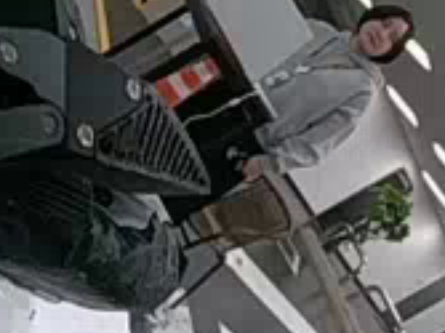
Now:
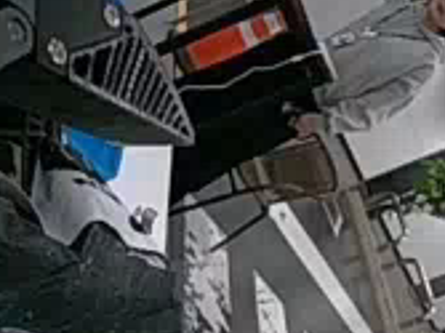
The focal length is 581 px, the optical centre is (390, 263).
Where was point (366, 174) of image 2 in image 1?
[316, 209]
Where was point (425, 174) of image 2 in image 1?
[374, 201]
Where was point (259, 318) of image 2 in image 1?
out of view
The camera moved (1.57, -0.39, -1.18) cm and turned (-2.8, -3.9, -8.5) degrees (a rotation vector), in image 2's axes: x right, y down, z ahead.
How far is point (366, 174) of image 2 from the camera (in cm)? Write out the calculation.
In image 1: (316, 209)
Lens distortion: small
With the camera's turn undone = (316, 209) rotated by (2.8, 3.9, 8.5) degrees = (366, 173)
Disparity in y = 173 - 174 = -1 px, too small to triangulate
Estimated depth ≈ 938.3 cm
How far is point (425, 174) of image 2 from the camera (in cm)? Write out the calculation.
In image 1: (374, 201)
Lens distortion: small
With the camera's turn undone = (374, 201) rotated by (2.8, 3.9, 8.5) degrees = (425, 173)
Disparity in y = 173 - 174 = -1 px, too small to triangulate
Estimated depth ≈ 918.0 cm
